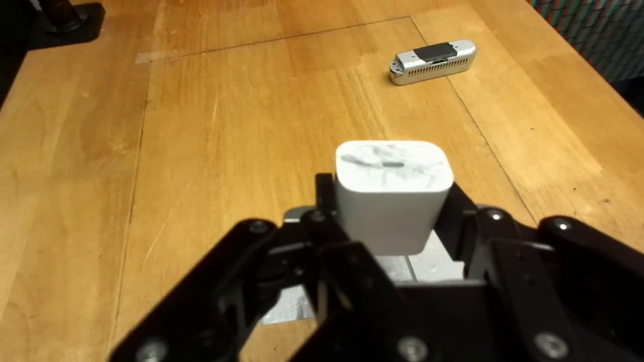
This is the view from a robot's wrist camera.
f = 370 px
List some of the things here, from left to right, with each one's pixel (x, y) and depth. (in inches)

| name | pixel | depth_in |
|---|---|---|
| black metal bracket | [86, 26] | 18.1 |
| silver metal device | [429, 62] | 14.2 |

